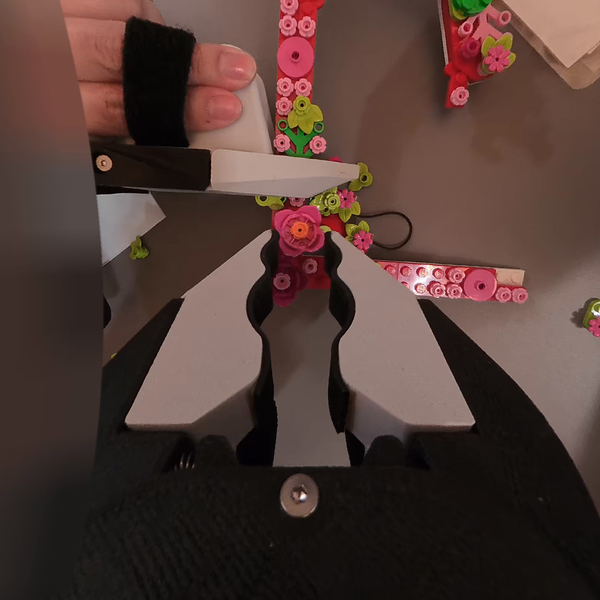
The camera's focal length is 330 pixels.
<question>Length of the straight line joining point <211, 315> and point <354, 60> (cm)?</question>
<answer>Roughly 15.8cm</answer>
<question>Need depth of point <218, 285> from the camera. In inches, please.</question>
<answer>Roughly 4.0in</answer>
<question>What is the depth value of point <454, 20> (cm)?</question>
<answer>Roughly 12.9cm</answer>
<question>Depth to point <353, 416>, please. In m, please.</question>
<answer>Roughly 0.075m</answer>
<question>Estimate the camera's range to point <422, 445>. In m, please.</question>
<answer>Roughly 0.064m</answer>
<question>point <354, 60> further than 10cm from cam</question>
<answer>Yes</answer>
